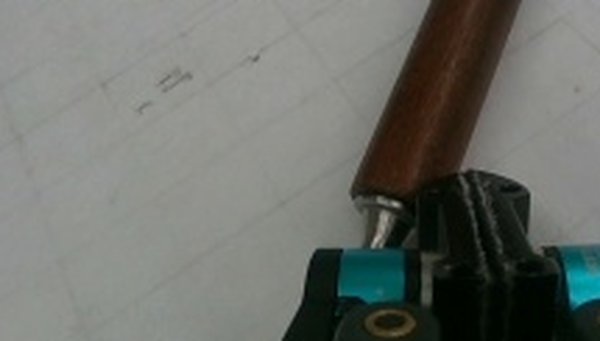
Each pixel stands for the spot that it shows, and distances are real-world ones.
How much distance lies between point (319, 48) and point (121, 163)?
2.01 inches

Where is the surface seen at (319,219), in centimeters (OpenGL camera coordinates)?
(0.4, -1.0, -11.9)

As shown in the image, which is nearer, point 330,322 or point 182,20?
point 330,322

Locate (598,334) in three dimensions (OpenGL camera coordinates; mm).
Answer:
(32, -18, -61)

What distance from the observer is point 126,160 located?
0.14 metres

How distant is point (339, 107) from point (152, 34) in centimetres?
5.8

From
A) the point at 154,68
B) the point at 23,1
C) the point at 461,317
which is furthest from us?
the point at 23,1

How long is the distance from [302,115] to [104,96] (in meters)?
0.05

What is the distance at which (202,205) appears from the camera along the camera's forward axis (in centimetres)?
13.0

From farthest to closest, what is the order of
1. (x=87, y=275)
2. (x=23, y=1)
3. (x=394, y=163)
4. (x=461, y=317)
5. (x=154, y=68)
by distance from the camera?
(x=23, y=1)
(x=154, y=68)
(x=87, y=275)
(x=394, y=163)
(x=461, y=317)

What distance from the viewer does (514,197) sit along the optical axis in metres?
0.09

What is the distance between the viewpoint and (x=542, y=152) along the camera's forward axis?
0.357ft

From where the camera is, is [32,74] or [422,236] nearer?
[422,236]

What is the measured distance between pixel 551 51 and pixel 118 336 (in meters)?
0.10

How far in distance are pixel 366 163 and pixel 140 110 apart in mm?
71

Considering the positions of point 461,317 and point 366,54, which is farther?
point 366,54

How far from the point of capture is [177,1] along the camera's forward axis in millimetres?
164

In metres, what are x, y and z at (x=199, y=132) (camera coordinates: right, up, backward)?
(-0.021, 0.008, -0.140)

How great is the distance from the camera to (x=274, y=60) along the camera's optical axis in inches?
5.62

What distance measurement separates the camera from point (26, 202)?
14.8 centimetres

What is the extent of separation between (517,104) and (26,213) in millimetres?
109

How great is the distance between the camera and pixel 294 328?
0.255 feet

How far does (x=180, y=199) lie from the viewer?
133mm
